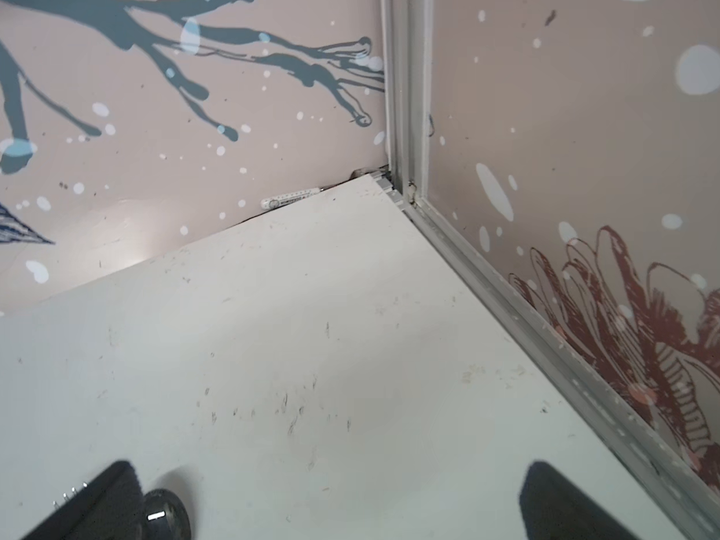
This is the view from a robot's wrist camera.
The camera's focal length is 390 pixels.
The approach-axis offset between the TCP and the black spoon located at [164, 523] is 9.5 cm.
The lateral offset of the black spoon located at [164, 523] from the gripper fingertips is 11.1 cm to the left.
